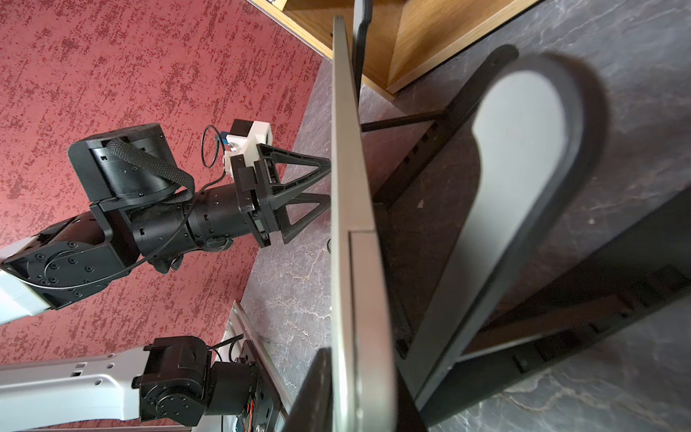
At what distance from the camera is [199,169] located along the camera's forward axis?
26.05 inches

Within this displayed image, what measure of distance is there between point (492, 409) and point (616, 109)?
0.174m

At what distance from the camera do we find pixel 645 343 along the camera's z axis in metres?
0.114

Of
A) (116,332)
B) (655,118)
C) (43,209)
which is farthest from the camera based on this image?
(116,332)

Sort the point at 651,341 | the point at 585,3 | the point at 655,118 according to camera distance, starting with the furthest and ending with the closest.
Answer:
the point at 585,3
the point at 655,118
the point at 651,341

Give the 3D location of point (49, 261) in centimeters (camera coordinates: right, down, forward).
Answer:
(-26.9, 3.8, 25.0)

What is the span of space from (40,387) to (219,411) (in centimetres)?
19.4

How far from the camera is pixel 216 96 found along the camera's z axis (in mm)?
678

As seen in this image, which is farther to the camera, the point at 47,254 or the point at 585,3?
the point at 47,254

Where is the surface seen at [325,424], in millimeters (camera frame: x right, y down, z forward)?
(-5, 50, 71)

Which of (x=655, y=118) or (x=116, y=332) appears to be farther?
(x=116, y=332)

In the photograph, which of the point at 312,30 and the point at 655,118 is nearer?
the point at 655,118

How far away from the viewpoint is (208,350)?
43.7cm

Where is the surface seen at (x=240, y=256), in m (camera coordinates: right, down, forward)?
(-0.276, 0.097, 0.712)

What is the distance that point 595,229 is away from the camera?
0.141 meters

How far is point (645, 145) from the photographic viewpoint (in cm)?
13.4

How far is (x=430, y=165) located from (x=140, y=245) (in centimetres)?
30.2

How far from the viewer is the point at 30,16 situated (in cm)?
51.6

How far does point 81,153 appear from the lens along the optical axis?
24.0 cm

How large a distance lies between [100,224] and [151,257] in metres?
0.052

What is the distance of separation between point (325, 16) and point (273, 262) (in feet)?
1.345

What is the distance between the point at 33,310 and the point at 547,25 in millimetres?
511

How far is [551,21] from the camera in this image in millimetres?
197
